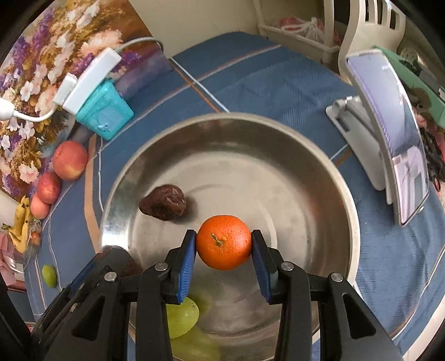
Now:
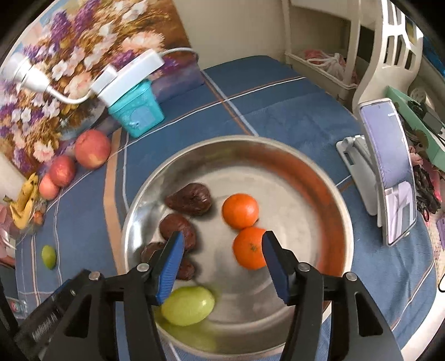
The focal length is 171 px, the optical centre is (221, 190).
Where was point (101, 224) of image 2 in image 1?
[86, 235]
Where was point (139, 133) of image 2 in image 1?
[110, 134]
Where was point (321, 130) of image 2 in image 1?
[306, 96]
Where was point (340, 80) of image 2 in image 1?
[321, 43]
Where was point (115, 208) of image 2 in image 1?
[94, 216]
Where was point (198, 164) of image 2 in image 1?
[166, 156]
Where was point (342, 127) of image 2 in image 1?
[330, 91]
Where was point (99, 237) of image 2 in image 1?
[87, 250]
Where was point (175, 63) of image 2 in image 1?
[138, 55]
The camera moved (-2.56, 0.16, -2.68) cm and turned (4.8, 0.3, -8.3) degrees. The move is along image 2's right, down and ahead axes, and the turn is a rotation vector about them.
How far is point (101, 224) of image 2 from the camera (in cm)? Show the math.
In image 1: (86, 235)
Lens distortion: too large to triangulate
Depth by eye ≈ 20.4 cm
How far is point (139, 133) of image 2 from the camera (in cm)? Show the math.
In image 1: (110, 134)
Lens distortion: too large to triangulate
Depth by eye ≈ 26.2 cm
